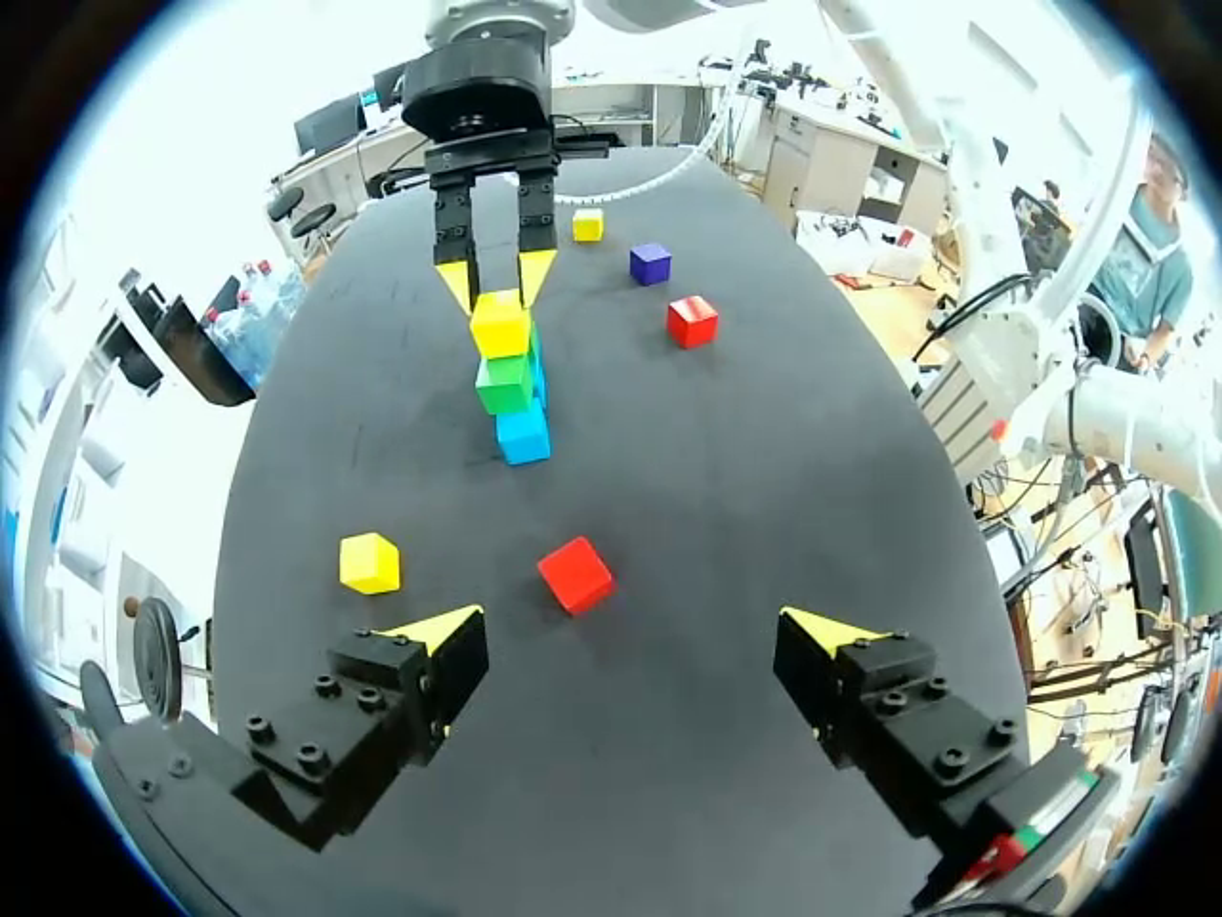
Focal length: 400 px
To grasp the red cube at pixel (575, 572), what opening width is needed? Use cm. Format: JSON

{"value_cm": 2.9}

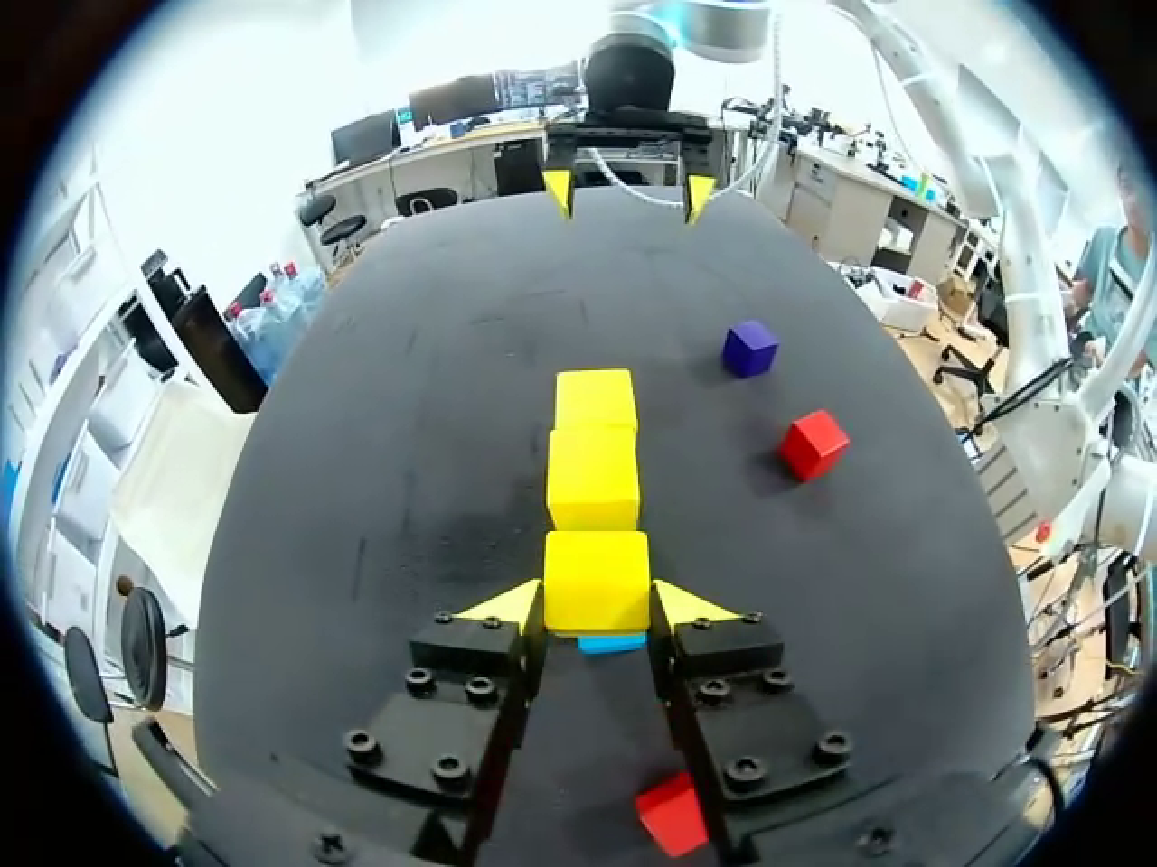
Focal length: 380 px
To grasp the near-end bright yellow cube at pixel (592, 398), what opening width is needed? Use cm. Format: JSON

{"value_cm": 3.0}

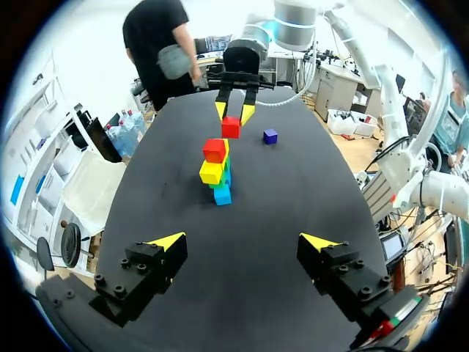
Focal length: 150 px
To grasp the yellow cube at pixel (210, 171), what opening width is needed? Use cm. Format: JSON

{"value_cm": 3.7}

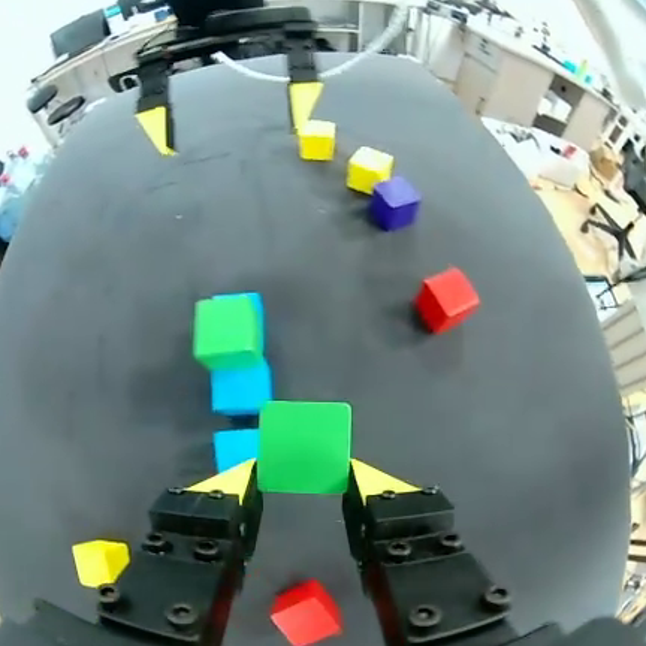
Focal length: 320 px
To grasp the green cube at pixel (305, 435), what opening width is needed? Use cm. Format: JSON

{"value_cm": 2.9}

